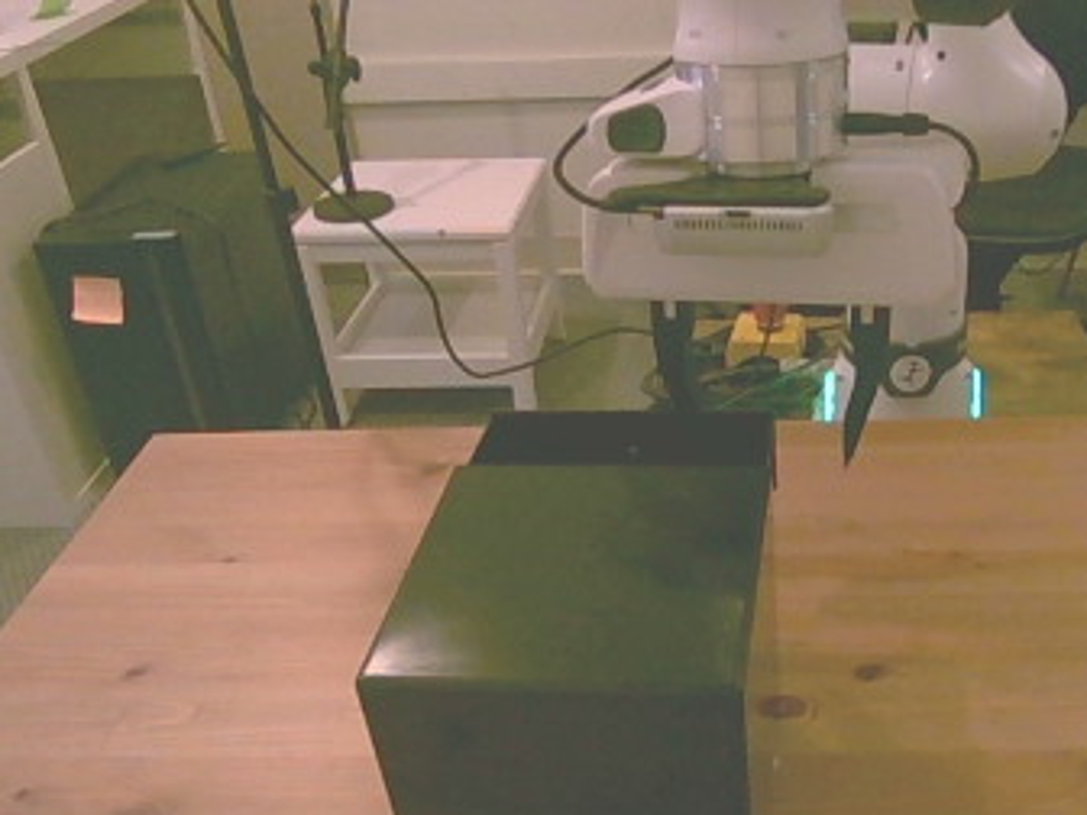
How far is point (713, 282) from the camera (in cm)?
66.6
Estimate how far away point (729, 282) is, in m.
0.664
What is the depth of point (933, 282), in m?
0.639
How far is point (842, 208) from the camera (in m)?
0.635
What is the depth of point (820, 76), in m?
0.597
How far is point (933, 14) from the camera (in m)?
0.647
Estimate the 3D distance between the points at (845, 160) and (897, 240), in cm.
4.7
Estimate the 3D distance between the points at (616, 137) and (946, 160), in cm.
16.4
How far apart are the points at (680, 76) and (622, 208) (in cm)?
7.8
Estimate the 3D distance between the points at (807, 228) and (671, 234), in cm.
7.2
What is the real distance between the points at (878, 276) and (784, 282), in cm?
4.9
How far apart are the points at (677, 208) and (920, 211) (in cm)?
12.5
